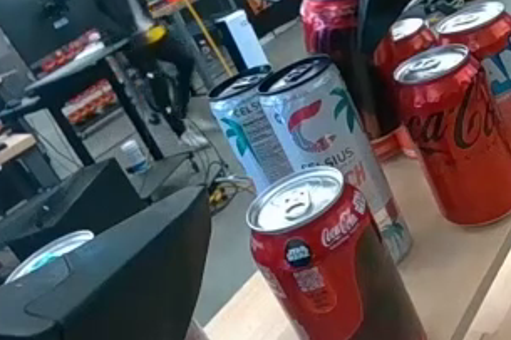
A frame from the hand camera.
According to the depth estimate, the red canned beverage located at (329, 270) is 0.257 metres from the camera.
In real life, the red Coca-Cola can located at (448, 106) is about 0.128 metres long.
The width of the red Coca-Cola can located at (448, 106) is 0.059 metres.
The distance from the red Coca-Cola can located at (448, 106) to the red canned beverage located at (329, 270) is 0.146 metres.
